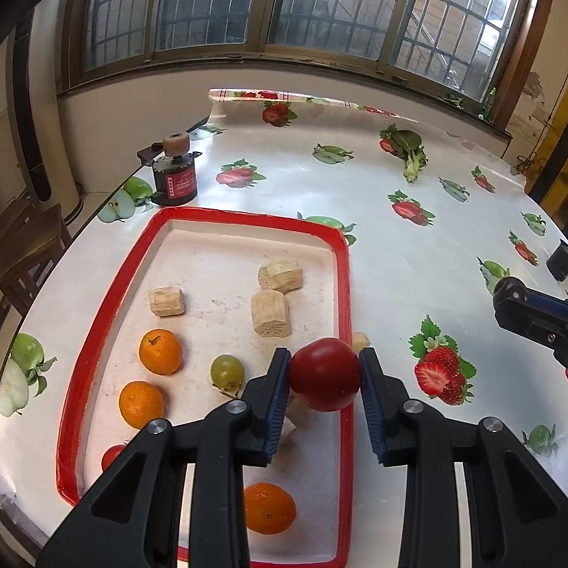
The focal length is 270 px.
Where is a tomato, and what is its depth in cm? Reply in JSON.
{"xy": [323, 369], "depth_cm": 10.3}
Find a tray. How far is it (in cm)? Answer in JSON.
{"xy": [183, 245], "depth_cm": 26.0}
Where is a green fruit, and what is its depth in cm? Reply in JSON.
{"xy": [226, 369], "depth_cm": 17.1}
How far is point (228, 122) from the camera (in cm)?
47.9
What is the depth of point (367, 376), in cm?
9.8
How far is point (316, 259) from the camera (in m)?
0.283
